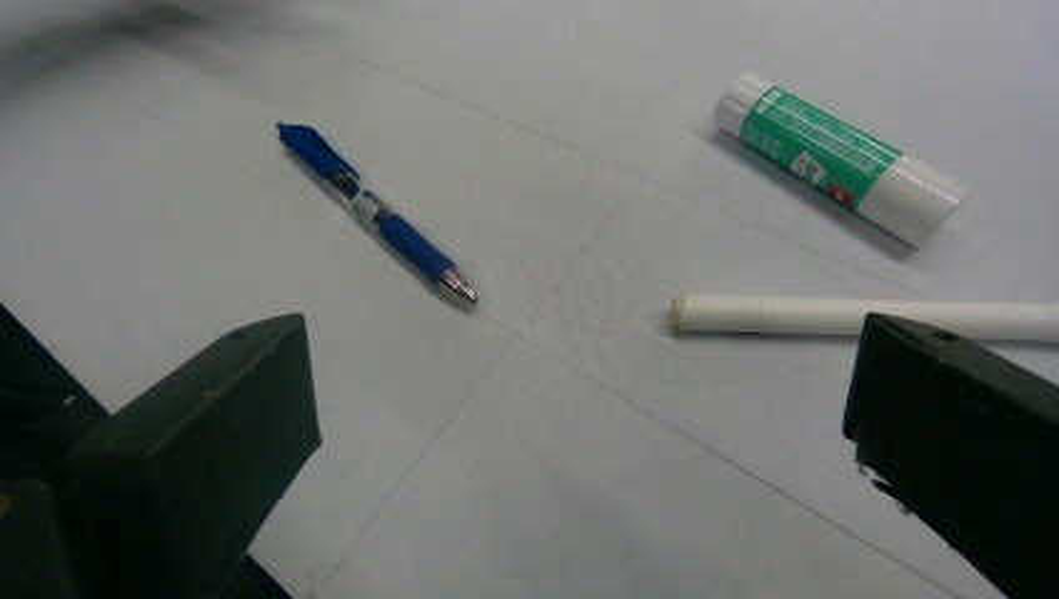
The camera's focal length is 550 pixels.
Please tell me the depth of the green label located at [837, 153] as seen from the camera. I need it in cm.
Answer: 20.6 centimeters
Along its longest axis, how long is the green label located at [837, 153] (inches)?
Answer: 2.2 inches
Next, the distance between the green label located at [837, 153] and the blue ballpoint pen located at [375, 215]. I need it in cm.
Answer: 18.5 centimeters
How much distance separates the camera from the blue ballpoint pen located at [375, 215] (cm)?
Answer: 22.7 centimeters
